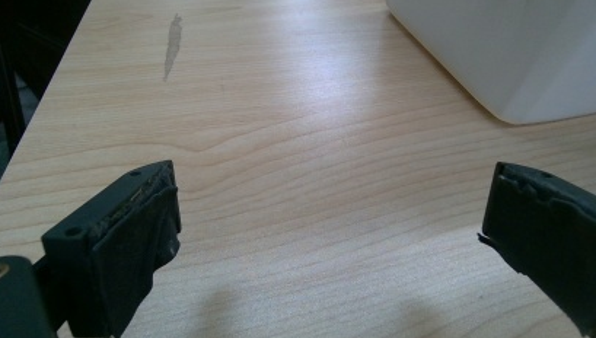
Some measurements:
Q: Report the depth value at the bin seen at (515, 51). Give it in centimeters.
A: 15.2 centimeters
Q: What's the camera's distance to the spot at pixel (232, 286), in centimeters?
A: 11.6 centimeters
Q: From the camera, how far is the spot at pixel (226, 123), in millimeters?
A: 176 millimeters
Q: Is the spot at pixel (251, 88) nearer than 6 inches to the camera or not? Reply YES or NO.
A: NO
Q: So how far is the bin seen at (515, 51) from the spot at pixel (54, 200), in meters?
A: 0.226 meters
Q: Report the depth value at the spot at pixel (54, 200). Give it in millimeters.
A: 140 millimeters
